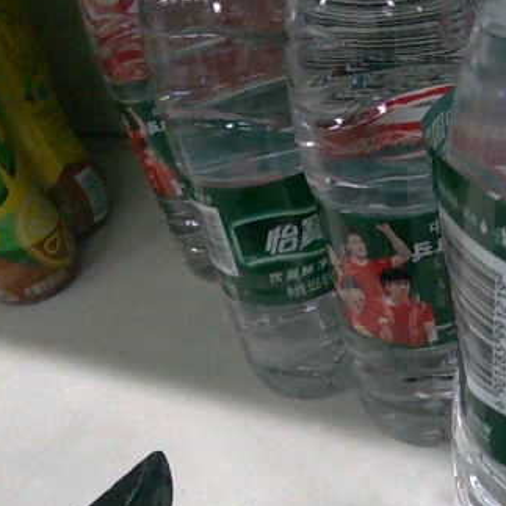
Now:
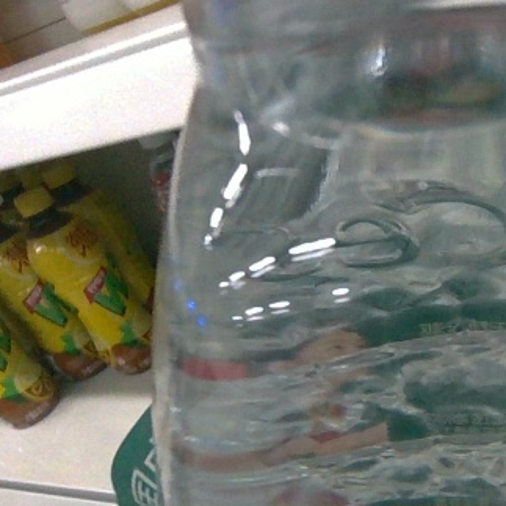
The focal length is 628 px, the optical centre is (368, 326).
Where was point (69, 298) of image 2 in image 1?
out of view
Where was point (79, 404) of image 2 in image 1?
out of view
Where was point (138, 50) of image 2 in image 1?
out of view
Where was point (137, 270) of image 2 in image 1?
[39, 129]
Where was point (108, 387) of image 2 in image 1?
out of view
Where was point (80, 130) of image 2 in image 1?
out of view
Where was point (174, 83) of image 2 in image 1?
out of view
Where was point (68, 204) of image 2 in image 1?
out of view
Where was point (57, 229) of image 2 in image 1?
out of view
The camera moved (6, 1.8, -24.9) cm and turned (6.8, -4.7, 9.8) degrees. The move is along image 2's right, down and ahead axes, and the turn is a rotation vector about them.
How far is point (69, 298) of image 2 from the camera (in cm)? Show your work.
Same point in image 1: out of view, so can't triangulate
Estimated depth ≈ 58.9 cm
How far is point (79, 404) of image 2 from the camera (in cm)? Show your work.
Same point in image 1: out of view, so can't triangulate
Estimated depth ≈ 63.9 cm
